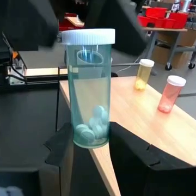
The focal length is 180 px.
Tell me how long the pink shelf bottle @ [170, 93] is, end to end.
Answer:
Somewhere around 2.5 inches.
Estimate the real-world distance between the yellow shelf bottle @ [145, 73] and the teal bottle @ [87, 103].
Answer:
Estimated: 11.6 inches.
